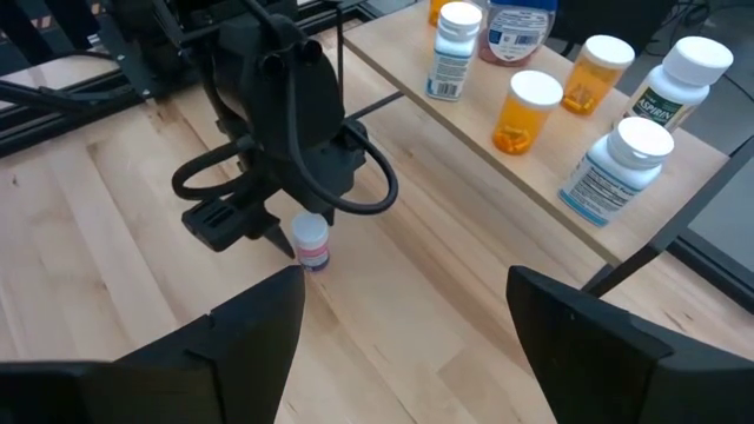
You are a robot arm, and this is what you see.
### Keeping the blue-topped bottle at pixel <520, 24> where it is, which way must the white cap at pixel <698, 63> be moved to reach it, right or left?
left

### Does the white bottle at pixel <619, 169> span more than 0.079 m in width? True or false?
false

### Ignoring left and right, is the white cap at pixel <698, 63> up or down from the white bottle at pixel <619, 169> in the picture?
up

### The blue-topped bottle at pixel <520, 24> needs to end up where the white bottle at pixel <619, 169> is; how far left/right, up/down and forward/back should it go by the camera's axes?
0.028 m right, 0.168 m down and 0.118 m back

### In terms of width, is the white cap at pixel <698, 63> smaller than 0.03 m? True or false?
false

